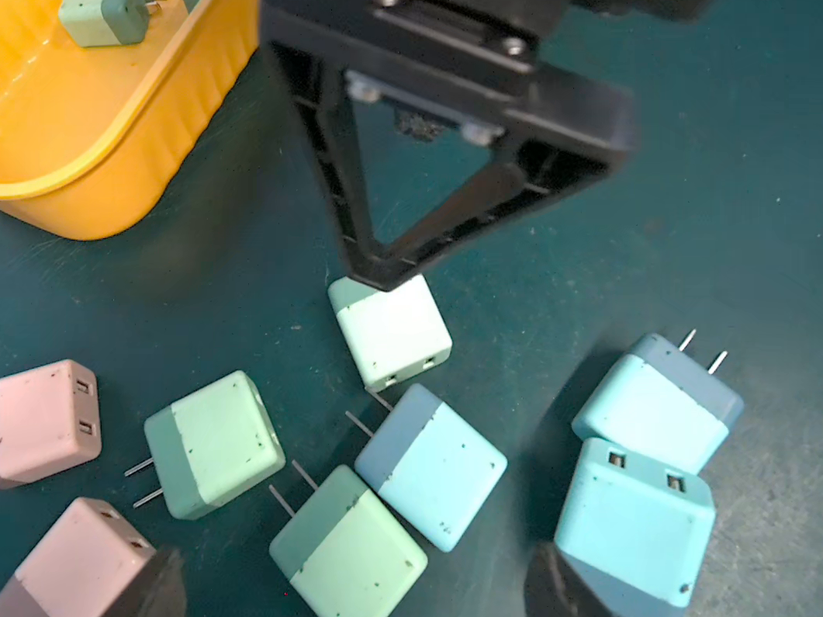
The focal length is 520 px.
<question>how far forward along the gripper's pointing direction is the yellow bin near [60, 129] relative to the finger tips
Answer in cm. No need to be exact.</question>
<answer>23 centimetres</answer>
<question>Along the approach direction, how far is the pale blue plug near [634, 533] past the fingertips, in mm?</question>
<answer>46 millimetres</answer>
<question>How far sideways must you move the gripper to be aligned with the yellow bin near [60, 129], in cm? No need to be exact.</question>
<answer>17 centimetres to the left</answer>
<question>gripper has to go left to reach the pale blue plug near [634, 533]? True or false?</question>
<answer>false</answer>
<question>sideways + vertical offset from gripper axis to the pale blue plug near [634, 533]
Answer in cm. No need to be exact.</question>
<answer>9 centimetres to the right; 6 centimetres down</answer>
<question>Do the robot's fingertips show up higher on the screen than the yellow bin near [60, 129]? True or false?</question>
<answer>false</answer>
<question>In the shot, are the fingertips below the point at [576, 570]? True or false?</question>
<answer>false</answer>
